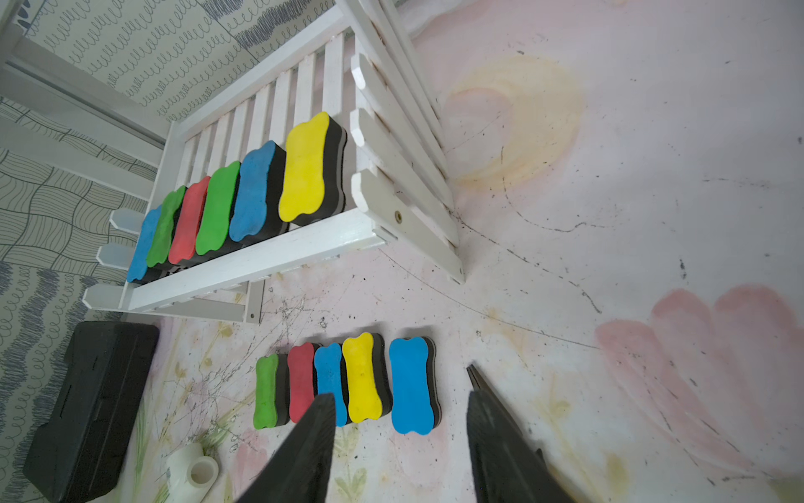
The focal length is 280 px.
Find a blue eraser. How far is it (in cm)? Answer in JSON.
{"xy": [417, 411], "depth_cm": 23.2}
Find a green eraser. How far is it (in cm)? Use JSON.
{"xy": [272, 397], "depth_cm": 30.9}
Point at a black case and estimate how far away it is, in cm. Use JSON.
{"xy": [73, 462], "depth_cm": 39.6}
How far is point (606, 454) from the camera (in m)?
0.19
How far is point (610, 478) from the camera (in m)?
0.18
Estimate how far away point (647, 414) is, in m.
0.18
